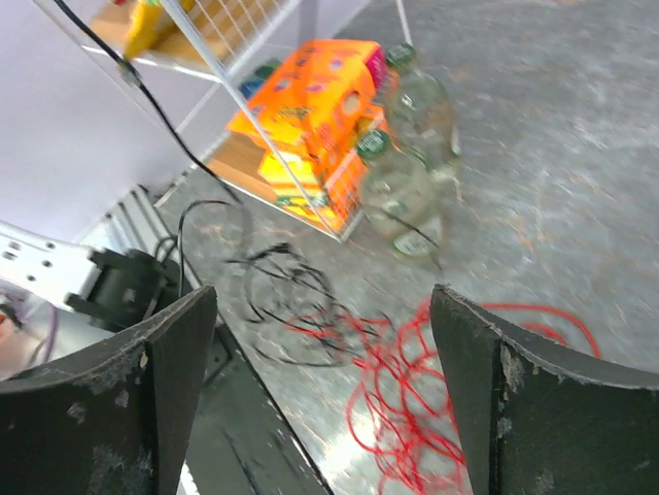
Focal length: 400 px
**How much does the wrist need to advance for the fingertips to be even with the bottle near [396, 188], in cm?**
roughly 16.9 centimeters

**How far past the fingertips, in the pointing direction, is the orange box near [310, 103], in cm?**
roughly 27.4 centimeters

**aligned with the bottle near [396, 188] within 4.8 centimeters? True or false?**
false

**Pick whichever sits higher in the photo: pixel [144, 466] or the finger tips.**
the finger tips

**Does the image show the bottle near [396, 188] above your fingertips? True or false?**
true

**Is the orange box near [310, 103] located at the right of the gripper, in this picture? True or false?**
false

